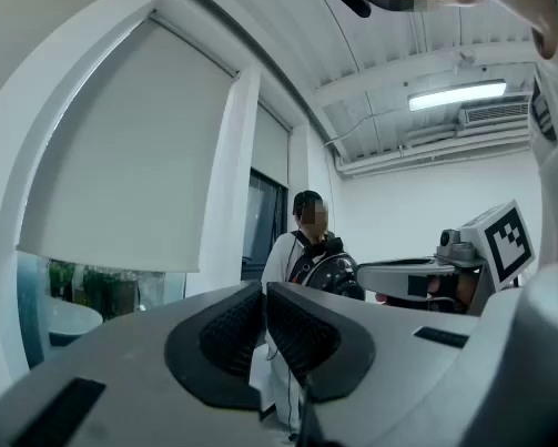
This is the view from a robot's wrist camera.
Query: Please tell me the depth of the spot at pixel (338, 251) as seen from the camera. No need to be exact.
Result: Approximately 0.7 m.
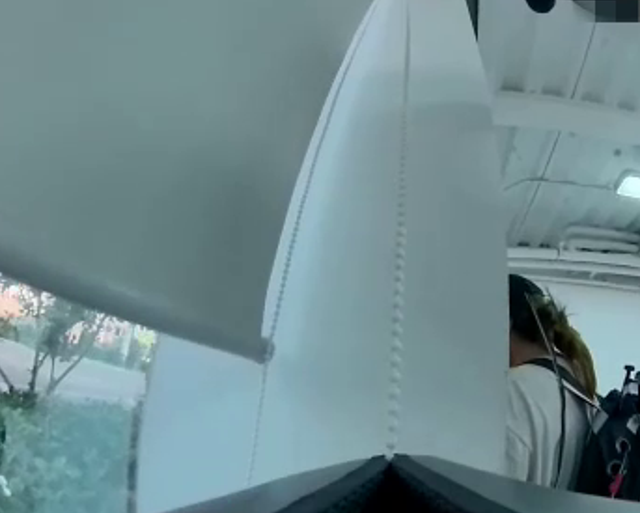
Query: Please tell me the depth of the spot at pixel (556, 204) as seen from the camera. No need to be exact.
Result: Approximately 1.8 m.
